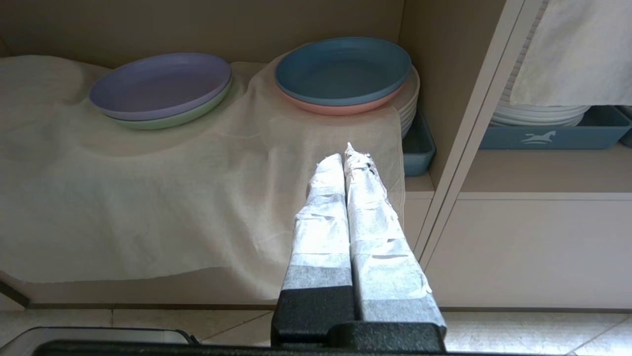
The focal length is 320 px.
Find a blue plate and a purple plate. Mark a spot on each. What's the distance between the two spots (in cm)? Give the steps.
Blue plate: at (343, 69), depth ≈ 50.6 cm
Purple plate: at (160, 83), depth ≈ 49.9 cm
Difference in the image plane ≈ 29.1 cm
Depth difference = 50.6 − 49.9 = 0.7 cm
Distance = √(difference in the image plane² + depth difference²) = √(29.1² + 0.7²) = 29.1 cm
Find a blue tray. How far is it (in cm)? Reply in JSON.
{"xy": [552, 137], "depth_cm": 48.4}
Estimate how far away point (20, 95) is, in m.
0.481
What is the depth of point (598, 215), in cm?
47.2
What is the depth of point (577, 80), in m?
0.390
